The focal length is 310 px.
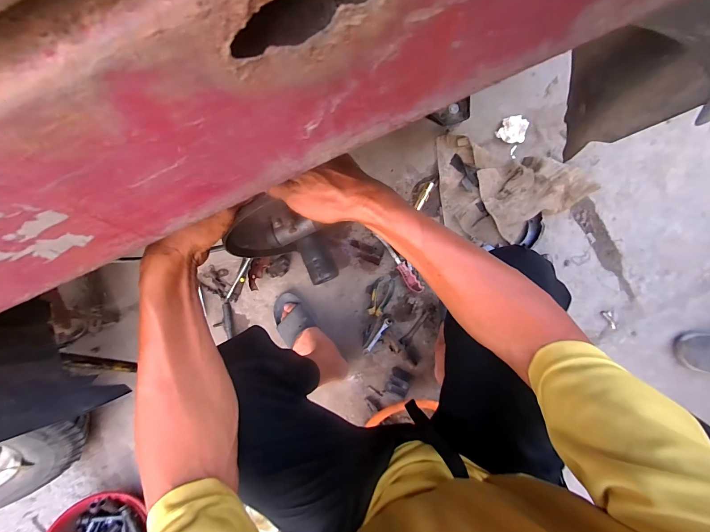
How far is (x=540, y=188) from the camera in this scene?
2.714ft

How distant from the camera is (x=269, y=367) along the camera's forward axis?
1.605ft

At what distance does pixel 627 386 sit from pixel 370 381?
2.292 feet

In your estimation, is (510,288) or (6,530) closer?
(510,288)

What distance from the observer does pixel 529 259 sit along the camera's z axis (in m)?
0.409

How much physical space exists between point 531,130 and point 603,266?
42.9 cm

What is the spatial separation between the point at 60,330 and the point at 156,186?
908mm

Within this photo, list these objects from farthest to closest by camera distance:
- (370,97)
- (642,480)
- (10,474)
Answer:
(10,474) > (642,480) > (370,97)

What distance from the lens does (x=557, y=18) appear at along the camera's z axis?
6.7cm

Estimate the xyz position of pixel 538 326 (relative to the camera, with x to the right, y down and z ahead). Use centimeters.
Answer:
(17.6, 5.9, 30.2)

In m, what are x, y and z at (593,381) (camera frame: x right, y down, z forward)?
(0.195, 0.095, 0.257)

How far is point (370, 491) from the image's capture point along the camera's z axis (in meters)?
0.473

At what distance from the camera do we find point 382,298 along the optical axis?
88.1cm

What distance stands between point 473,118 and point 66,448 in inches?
52.92

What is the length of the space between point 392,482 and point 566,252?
2.486 ft

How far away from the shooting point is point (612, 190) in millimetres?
882

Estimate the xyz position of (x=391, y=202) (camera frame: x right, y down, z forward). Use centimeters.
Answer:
(3.7, -6.4, 31.8)

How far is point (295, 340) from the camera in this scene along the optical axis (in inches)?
32.92

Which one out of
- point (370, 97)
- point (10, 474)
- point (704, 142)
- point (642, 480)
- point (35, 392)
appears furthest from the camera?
point (704, 142)

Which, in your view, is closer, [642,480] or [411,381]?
[642,480]

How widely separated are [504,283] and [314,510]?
43.3cm

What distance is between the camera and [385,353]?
33.99 inches

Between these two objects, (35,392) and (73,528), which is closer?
(35,392)
